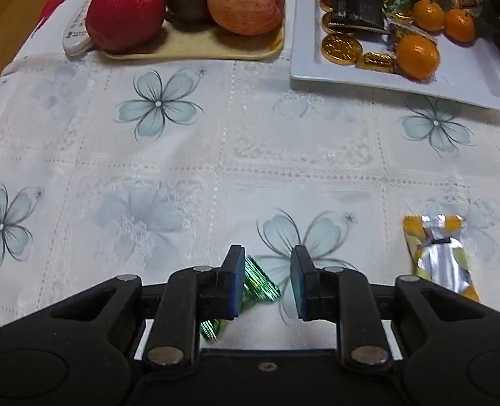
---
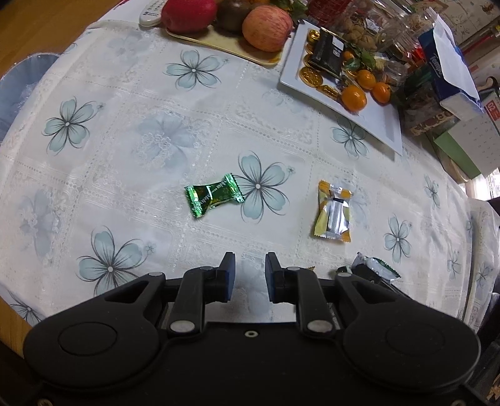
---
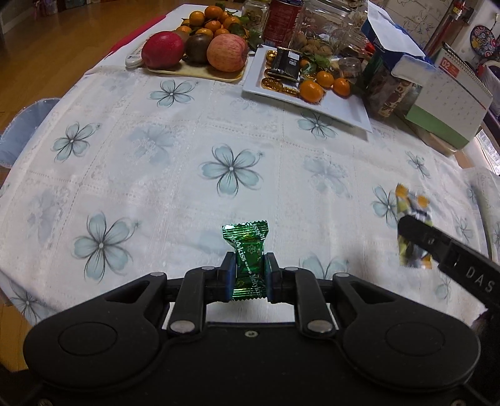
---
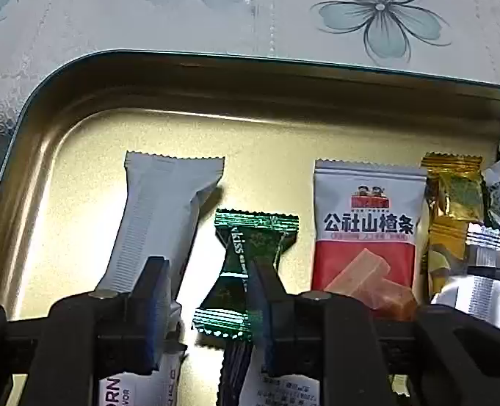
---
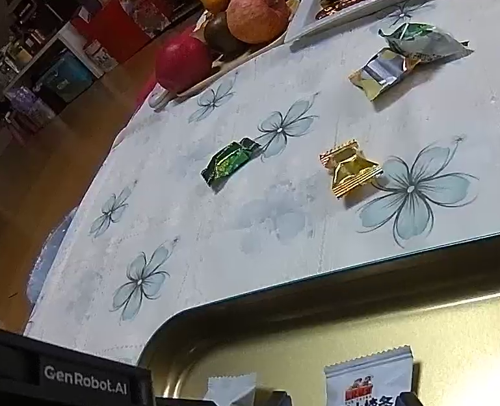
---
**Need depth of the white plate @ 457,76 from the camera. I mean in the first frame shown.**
Approximately 29.8 cm.

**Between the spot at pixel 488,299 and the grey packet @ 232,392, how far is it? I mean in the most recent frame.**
~14.0 cm

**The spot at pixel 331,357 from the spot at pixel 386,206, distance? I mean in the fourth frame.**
~14.3 cm

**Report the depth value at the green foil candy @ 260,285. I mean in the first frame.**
Looks like 21.9 cm.

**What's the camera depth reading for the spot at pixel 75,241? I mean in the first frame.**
It's 24.1 cm away.

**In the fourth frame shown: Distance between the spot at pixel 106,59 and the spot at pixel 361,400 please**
Around 18.9 cm.

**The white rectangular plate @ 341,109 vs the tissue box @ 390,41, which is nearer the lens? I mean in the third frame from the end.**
That's the tissue box.

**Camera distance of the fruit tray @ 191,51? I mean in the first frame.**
Close to 31.3 cm.

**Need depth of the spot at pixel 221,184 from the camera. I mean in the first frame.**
About 25.7 cm from the camera.

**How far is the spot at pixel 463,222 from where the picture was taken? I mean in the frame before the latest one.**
Around 21.2 cm.

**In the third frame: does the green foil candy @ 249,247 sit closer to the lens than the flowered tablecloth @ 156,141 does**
Yep.

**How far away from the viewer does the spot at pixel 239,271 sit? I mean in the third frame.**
Roughly 14.6 cm.

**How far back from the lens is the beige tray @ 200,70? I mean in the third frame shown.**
Its depth is about 38.7 cm.

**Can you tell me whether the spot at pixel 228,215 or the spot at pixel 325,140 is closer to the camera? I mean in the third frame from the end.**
The spot at pixel 228,215, I think.

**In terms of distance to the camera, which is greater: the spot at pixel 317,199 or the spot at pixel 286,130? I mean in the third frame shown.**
It's the spot at pixel 286,130.

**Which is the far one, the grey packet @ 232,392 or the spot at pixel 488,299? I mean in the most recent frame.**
The grey packet @ 232,392 is farther.

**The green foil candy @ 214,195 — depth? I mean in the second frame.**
About 23.1 cm from the camera.

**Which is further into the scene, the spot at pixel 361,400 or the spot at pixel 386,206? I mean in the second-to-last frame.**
The spot at pixel 386,206, by depth.

